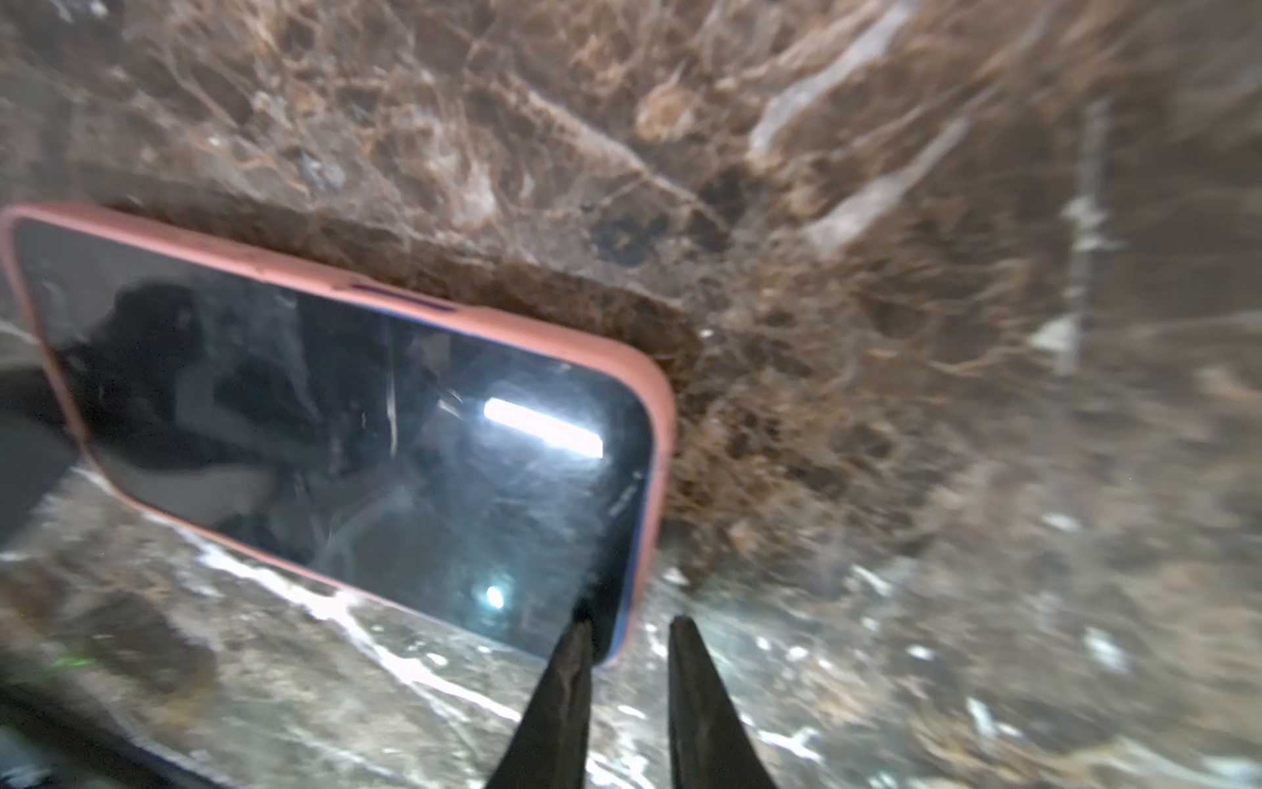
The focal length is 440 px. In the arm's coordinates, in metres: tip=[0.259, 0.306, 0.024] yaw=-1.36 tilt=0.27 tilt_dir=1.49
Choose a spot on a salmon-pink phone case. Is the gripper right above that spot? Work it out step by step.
Salmon-pink phone case: at (256, 264)
Going straight down, the gripper lands at: (626, 643)
Gap right in the image ≈ -0.070 m
Gap up in the image ≈ 0.072 m
Image right, in the arm's axes = (cos(yaw), sin(yaw)) = (cos(-1.36), sin(-1.36)) = (0.209, -0.978)
Image up, in the arm's axes = (-sin(yaw), cos(yaw)) = (0.978, 0.209)
Move = gap right × image right + gap up × image up = -0.070 × (0.209, -0.978) + 0.072 × (0.978, 0.209) = (0.056, 0.084) m
Goal = tip + move = (0.259, 0.306) + (0.056, 0.084) = (0.315, 0.390) m
Distance to move = √(0.056² + 0.084²) = 0.101 m
Lined up (within 0.02 m)? 0.101 ≥ 0.02, so no
